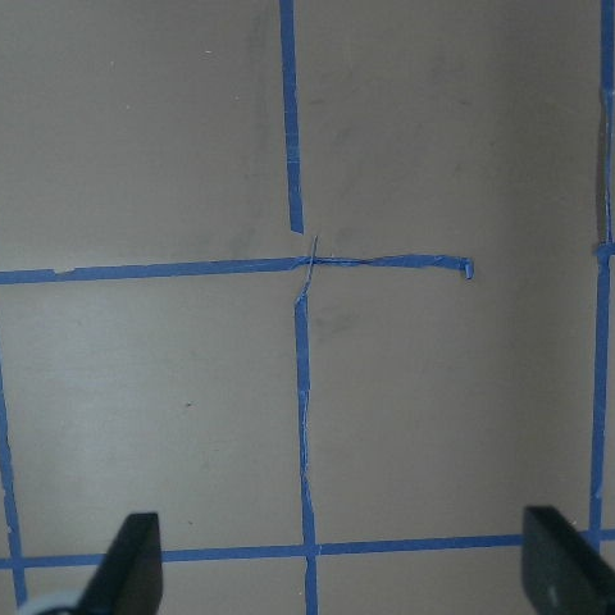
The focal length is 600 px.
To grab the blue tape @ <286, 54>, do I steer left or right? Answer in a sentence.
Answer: The side of the gripper that the blue tape @ <286, 54> is on is the left.
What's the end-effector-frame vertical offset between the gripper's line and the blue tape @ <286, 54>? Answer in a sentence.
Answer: In the wrist view, the vertical jog that puts the tool tip in line with the blue tape @ <286, 54> is 21.6 cm up.
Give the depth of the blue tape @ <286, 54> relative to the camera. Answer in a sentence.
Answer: The distance between the lens and the blue tape @ <286, 54> is 44.1 cm.
